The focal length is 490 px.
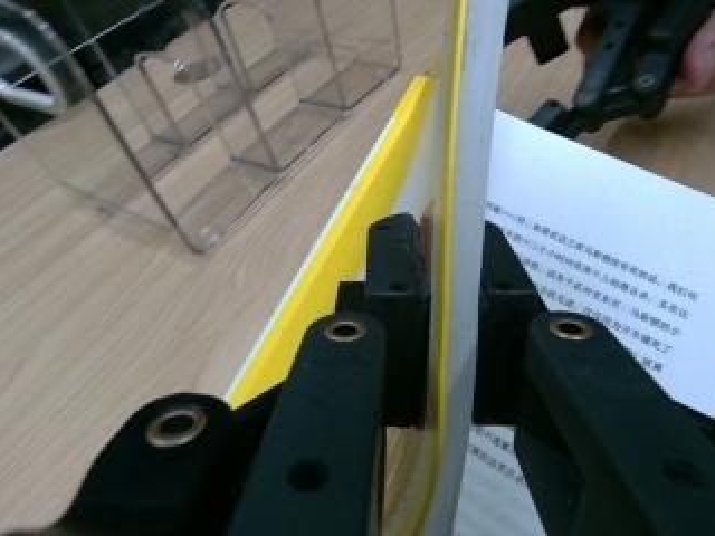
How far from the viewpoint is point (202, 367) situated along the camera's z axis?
0.827ft

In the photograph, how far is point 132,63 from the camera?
0.33m

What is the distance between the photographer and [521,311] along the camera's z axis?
0.08 m

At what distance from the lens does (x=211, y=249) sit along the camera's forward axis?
30.9 centimetres

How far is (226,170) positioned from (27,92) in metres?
0.12

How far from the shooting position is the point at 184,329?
0.27m

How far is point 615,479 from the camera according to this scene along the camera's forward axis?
47 mm

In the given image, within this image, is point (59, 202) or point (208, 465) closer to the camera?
point (208, 465)

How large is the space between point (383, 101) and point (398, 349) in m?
0.33

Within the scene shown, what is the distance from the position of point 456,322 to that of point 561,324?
1.6 cm

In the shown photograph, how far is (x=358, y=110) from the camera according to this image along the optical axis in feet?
1.24

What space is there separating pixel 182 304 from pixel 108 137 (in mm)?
95

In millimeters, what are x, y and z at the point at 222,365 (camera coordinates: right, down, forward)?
(-67, 49, 250)

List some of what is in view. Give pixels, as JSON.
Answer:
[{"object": "yellow cover", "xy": [439, 224]}]

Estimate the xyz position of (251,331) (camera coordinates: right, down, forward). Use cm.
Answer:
(-5.5, 3.3, 26.0)

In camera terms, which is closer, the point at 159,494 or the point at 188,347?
the point at 159,494

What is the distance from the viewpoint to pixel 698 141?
280mm

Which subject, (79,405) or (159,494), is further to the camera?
(79,405)
